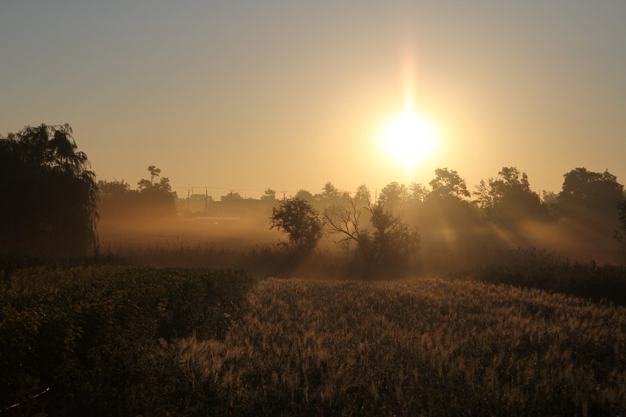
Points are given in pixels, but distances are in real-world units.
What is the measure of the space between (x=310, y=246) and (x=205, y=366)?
3571cm

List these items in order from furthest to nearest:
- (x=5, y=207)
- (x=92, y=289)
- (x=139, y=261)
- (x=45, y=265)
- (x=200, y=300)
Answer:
(x=139, y=261), (x=5, y=207), (x=45, y=265), (x=200, y=300), (x=92, y=289)

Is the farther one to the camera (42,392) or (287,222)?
(287,222)

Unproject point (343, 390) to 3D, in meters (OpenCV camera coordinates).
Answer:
(0.48, 2.91, 7.83)

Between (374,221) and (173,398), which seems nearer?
(173,398)

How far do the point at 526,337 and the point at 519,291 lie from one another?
33.5 ft

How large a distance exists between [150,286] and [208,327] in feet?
5.95

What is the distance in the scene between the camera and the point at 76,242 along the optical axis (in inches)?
1326

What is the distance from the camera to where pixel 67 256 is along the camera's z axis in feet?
88.8

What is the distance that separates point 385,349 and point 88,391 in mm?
5882

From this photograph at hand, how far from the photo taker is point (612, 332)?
13.0 meters

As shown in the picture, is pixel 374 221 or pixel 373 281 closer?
pixel 373 281

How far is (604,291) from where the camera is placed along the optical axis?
23047 millimetres

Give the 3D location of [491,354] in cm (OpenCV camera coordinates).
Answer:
(383, 315, 1054)

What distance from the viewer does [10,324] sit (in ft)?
22.5

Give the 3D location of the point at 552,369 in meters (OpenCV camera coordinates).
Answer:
(4.45, 3.00, 9.11)

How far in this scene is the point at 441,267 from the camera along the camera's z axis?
4038 centimetres

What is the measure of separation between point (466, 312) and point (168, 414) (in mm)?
11905

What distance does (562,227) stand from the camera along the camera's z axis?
251ft

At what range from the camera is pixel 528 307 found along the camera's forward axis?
693 inches

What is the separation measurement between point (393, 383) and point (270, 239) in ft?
192

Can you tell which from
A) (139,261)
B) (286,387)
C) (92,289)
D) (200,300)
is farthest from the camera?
(139,261)

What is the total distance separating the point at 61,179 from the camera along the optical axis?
33344 millimetres
